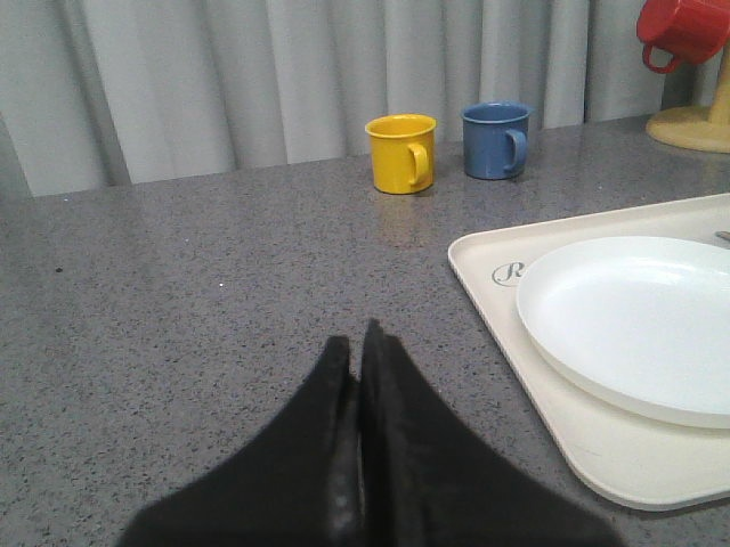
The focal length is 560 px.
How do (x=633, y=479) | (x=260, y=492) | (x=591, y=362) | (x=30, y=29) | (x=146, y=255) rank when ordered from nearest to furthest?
(x=260, y=492) < (x=633, y=479) < (x=591, y=362) < (x=146, y=255) < (x=30, y=29)

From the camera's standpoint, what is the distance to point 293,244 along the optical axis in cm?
52.4

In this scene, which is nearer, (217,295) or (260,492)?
(260,492)

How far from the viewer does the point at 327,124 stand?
71.2 cm

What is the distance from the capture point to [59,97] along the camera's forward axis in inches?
25.65

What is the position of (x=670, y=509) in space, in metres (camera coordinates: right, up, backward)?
(0.138, -0.119, -0.256)

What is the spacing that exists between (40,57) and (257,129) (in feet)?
0.814

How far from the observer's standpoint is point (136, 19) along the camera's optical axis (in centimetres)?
62.2

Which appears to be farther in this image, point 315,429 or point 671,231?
point 671,231

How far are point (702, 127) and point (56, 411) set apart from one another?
720 mm

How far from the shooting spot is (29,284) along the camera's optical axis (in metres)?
0.502

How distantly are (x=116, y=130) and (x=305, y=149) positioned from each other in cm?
22.5

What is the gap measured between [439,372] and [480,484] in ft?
0.959

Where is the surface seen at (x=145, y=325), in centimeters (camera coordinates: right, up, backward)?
(-16.7, -5.9, -42.7)

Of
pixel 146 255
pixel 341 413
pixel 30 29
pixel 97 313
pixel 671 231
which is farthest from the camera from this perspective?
pixel 30 29

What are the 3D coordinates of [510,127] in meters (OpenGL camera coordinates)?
(0.150, 0.126, -0.584)

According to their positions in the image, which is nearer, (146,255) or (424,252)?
(424,252)

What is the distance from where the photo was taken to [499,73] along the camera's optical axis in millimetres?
708

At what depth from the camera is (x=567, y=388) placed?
32.9 centimetres

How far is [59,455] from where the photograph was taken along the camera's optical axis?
0.320m

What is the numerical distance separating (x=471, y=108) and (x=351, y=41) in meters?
0.171

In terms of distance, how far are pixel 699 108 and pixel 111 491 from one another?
2.574 feet

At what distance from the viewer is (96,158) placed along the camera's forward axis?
695mm
